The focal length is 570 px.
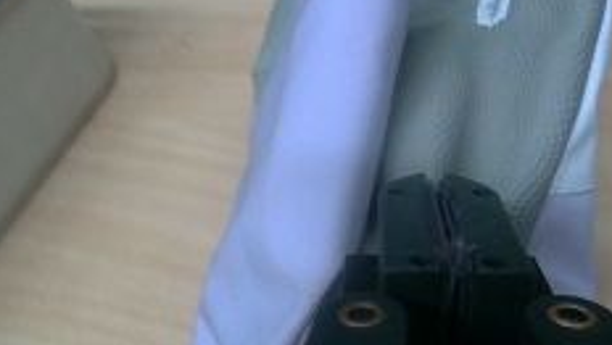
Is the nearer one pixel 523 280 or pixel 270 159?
pixel 523 280

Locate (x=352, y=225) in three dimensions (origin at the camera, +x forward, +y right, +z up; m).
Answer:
(0.121, 0.010, -0.011)

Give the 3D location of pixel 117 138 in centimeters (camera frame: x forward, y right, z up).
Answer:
(30.3, -9.4, 1.7)

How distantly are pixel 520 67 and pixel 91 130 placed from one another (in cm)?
24.0

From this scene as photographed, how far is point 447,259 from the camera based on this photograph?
82 mm

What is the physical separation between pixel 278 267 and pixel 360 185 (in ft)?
0.084

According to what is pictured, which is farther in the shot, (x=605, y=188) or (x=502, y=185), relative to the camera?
(x=605, y=188)

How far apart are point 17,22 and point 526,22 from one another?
0.754ft

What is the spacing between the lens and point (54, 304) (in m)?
0.247

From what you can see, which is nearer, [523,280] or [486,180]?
[523,280]

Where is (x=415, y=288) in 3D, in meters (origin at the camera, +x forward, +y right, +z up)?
(0.079, 0.016, -0.016)

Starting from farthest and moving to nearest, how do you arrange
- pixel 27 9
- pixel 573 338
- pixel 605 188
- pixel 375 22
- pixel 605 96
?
1. pixel 27 9
2. pixel 605 96
3. pixel 605 188
4. pixel 375 22
5. pixel 573 338

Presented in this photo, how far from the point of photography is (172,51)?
336 mm

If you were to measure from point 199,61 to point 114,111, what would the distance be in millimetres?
52

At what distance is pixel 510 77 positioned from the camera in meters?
0.140

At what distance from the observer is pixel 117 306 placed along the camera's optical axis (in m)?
0.236

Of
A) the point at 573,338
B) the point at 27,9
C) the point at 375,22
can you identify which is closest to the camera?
the point at 573,338

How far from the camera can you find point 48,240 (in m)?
0.272

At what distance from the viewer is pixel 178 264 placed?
0.239 m

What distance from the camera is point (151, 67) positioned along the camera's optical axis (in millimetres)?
334

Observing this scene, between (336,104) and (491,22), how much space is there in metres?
0.056

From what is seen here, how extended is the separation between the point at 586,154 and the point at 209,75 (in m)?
0.217

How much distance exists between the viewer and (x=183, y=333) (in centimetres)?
21.7
